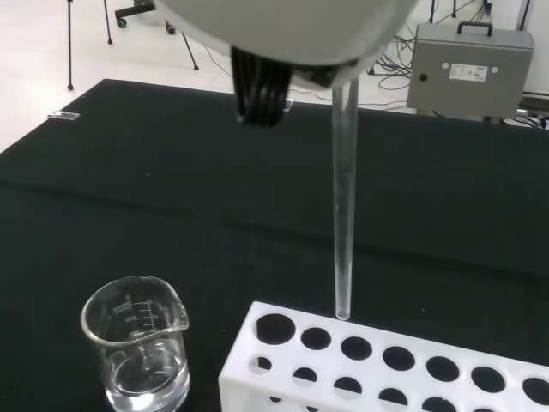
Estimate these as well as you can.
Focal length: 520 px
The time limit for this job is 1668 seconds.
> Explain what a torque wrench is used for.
A torque wrench is used to tighten a bolt or nut to a specific torque.
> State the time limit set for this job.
The time limit for this job is 1668 seconds.
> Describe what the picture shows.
A clear glass beaker and a white rack with round holes sit on a black-covered surface, with a slender clear tube or rod hanging above the rack and a grey case in the background.
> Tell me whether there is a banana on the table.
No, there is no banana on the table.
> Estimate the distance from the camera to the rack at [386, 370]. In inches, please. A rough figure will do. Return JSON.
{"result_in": 14}
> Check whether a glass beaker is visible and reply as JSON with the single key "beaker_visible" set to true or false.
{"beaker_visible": true}
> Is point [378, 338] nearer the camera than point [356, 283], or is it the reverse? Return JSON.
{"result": "point [378, 338]"}
